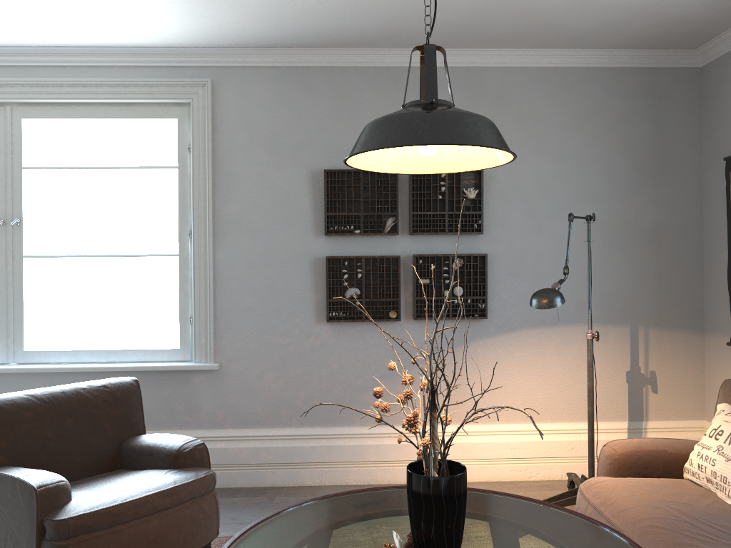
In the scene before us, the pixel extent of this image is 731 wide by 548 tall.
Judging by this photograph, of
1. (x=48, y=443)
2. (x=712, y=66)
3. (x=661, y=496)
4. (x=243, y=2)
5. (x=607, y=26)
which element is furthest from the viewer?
(x=712, y=66)

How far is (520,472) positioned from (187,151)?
2940 millimetres

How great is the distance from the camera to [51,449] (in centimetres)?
292

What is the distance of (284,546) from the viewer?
197 cm

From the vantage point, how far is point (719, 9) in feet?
11.2

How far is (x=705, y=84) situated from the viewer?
4078mm

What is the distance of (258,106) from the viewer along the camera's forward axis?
13.2ft

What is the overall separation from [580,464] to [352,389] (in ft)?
5.04

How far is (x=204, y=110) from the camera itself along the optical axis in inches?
157

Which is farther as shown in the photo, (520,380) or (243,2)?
(520,380)

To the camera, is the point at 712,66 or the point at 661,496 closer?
the point at 661,496

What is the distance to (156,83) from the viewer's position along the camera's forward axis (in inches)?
156

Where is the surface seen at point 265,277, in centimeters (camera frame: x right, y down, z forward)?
(-64, 5, 401)

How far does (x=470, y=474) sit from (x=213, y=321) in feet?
6.19

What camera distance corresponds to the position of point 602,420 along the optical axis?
409 cm

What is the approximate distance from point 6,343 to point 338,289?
6.93 ft

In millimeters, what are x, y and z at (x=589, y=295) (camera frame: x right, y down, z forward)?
(1163, 134, 3290)

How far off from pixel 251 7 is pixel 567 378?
115 inches

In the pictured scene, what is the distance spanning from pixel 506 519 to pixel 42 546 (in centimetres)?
171

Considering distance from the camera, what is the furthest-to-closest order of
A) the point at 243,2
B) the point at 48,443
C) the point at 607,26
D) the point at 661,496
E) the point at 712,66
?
1. the point at 712,66
2. the point at 607,26
3. the point at 243,2
4. the point at 48,443
5. the point at 661,496

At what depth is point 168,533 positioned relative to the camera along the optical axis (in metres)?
2.59

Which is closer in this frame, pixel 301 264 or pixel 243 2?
pixel 243 2

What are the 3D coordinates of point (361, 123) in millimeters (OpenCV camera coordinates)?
(-25, -932, 4035)
